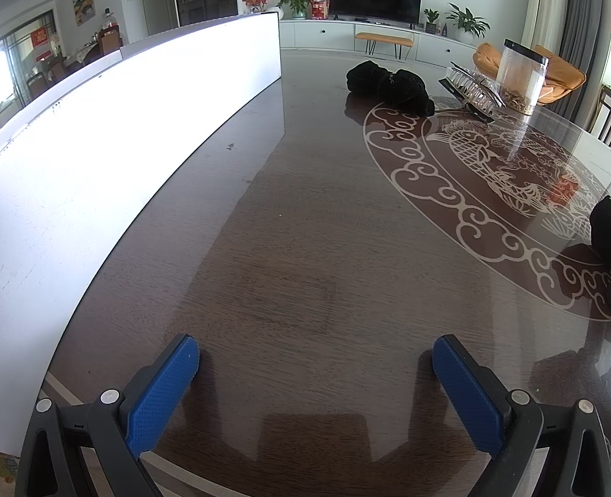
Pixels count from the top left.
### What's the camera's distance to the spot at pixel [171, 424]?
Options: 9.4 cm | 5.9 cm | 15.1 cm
9.4 cm

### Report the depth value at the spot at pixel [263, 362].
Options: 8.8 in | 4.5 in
4.5 in

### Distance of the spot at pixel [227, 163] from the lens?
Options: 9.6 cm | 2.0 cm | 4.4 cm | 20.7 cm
20.7 cm

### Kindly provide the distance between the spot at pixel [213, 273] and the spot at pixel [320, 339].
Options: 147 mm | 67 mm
67 mm

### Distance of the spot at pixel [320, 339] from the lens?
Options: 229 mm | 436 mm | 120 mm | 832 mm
120 mm

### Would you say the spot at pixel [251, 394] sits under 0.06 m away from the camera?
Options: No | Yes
No

